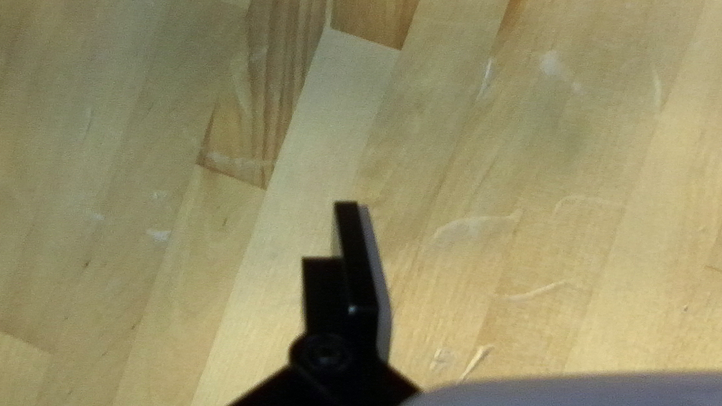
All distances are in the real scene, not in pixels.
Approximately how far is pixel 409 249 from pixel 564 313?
2.09 inches

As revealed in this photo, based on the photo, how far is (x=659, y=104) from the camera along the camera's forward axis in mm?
229

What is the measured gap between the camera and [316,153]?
0.778 ft

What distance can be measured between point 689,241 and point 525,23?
86mm

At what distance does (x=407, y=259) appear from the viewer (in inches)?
9.29

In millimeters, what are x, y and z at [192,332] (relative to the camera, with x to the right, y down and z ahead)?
(-61, 47, 241)

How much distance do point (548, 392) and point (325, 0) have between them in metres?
0.182

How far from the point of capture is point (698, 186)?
0.753 feet

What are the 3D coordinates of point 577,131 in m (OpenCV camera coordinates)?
(0.069, -0.023, 0.231)

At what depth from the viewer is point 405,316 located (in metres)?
0.236

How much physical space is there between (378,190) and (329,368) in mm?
136

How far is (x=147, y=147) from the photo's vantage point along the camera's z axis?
241mm

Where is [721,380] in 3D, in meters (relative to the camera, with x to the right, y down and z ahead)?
(0.042, 0.021, 0.087)

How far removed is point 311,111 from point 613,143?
9.8 centimetres

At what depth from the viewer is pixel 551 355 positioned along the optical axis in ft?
0.767

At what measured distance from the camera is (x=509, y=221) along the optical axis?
234 mm

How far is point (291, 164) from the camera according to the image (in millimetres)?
238

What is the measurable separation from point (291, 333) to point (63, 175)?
4.05 inches
